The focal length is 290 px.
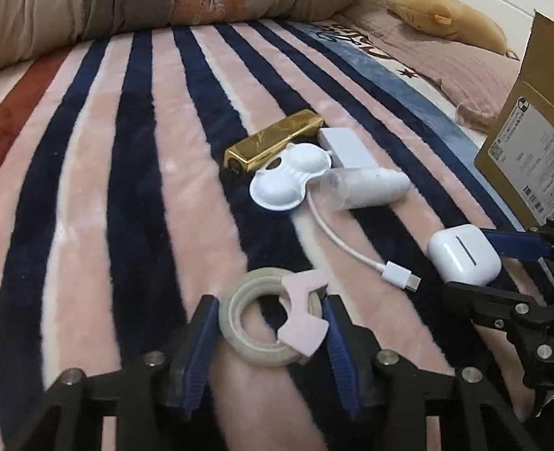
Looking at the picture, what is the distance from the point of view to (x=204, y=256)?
0.451 ft

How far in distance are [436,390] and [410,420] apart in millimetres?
20

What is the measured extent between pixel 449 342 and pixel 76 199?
0.224 m

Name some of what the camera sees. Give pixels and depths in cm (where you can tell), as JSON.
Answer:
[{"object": "clear tape roll", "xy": [260, 324]}, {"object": "gold bar", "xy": [272, 140], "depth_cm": 18.0}, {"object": "yellow plush toy", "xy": [444, 16], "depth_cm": 33.5}, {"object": "white double-cup holder", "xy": [287, 181], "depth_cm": 16.4}]

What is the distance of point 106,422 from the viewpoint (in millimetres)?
80

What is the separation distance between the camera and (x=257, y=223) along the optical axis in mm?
156

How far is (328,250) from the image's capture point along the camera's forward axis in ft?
0.499

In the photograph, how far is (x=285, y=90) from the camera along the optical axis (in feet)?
0.874

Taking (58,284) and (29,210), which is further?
(29,210)

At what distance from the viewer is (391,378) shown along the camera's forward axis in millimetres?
68

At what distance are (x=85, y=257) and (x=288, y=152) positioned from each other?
134 mm

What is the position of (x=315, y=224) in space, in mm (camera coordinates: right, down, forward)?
(21, -1, 162)

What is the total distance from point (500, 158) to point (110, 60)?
459mm

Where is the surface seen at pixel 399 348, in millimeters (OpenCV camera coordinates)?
(58, 58, 121)

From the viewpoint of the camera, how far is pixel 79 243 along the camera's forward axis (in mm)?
127

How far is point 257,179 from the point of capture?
16.5 centimetres

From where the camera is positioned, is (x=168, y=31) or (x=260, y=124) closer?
(x=260, y=124)

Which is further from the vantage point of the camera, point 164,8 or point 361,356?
point 164,8
